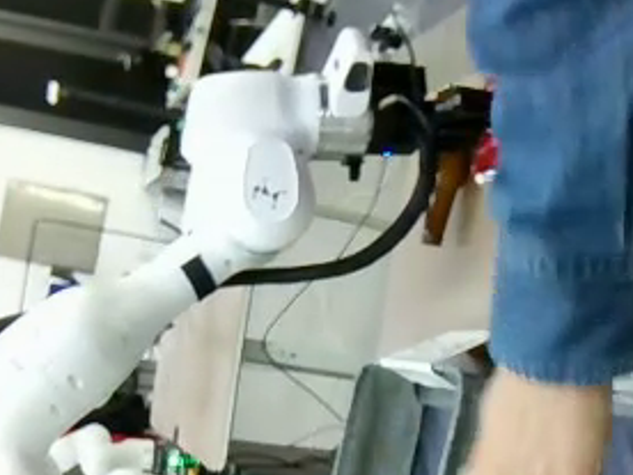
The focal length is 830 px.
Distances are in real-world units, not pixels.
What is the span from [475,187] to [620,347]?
578mm

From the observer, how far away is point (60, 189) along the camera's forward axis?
567.6cm

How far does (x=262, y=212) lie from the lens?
74.6 centimetres

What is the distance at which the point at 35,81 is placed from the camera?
5.668 m

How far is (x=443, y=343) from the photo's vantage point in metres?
0.878

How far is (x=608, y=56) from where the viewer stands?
378 millimetres

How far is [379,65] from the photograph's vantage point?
0.809 m

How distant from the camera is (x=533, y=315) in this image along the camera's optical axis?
16.26 inches

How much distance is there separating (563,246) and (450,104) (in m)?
0.439

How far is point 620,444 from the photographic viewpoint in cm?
62.3

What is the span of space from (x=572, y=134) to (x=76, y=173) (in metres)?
5.646

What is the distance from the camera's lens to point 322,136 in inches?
30.45

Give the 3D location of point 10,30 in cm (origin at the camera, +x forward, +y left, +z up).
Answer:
(559.5, 218.1, 150.2)

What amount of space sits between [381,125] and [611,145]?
0.432 m

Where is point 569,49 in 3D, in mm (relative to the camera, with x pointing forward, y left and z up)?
(389, -121, 94)

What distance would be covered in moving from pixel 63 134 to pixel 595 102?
572.6cm

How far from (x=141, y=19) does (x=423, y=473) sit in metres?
5.388

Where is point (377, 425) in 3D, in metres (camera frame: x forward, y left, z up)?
(0.971, -0.071, -0.222)
